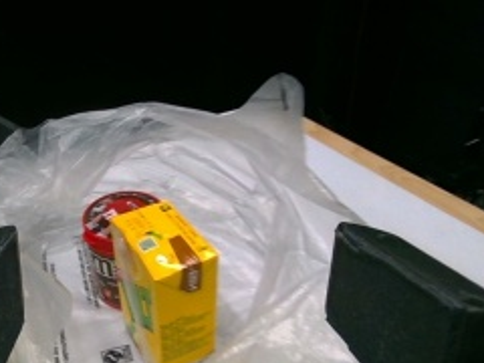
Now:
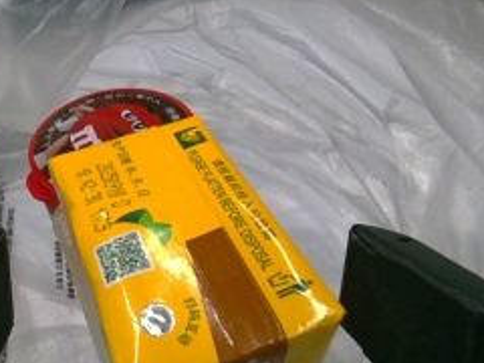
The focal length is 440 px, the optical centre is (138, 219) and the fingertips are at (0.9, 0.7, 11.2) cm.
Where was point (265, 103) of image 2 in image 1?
[197, 194]
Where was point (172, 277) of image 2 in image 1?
[164, 248]
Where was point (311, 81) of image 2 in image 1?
[217, 180]
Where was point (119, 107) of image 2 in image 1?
[125, 200]
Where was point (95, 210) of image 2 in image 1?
[135, 232]
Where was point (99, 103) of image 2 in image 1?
[114, 198]
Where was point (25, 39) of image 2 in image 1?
[73, 165]
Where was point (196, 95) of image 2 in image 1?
[159, 193]
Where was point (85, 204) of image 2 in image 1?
[131, 230]
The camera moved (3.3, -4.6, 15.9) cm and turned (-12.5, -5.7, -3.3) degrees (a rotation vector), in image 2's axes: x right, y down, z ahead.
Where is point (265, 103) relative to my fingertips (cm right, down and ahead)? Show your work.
Same point in image 1: (197, 194)
Lens distortion: small, but the point shifts too little to triangulate reliably
Depth by eye ~ 23.1 cm
Right of the camera = (x - centre x) * depth / focal length = (265 - 138) * 23.1 / 440 = 6.7 cm
Down from the camera = (y - centre y) * depth / focal length = (103 - 219) * 23.1 / 440 = -6.1 cm
From the fingertips = (right, down, depth) - fingertips = (6.7, -6.1, 23.1) - (0.9, 0.7, 11.2) = (5.8, -6.8, 11.9) cm
Would the fingertips close on that exact spot? no
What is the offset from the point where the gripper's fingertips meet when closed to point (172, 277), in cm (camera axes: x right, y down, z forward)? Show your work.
Same point in image 1: (164, 248)
Lens distortion: small
Without the rotation = (164, 248) rotated by (12.5, 5.7, 3.3) degrees = (210, 154)
Shift in y = 154 - 277 = -123 px
Pixels from centre = 154 - 219 = -65 px
Depth = (focal length * move down - pixels from centre * move ahead) / shift = (440 * (-4.6) - (-65) * 15.9) / (-123) = (-2024 - (-1033.5)) / (-123) = -990.5 / (-123) = 8.1 cm
Right of the camera = (x - centre x) * depth / focal length = (172 - 138) * 8.1 / 440 = 0.6 cm
Down from the camera = (y - centre y) * depth / focal length = (277 - 219) * 8.1 / 440 = 1.1 cm
From the fingertips = (right, down, depth) - fingertips = (0.6, 1.1, 8.1) - (0.9, 0.7, 11.2) = (-0.3, 0.4, -3.1) cm
Would the fingertips close on that exact spot? maybe
